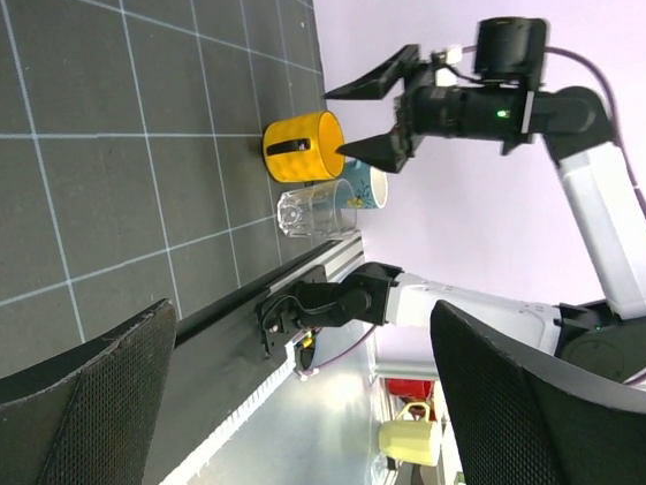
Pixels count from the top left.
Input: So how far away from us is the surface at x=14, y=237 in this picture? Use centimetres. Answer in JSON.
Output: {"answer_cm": 29.9}
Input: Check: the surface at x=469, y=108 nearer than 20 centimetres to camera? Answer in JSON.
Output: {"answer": false}
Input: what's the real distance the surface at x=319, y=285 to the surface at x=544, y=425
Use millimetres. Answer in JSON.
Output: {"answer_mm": 555}
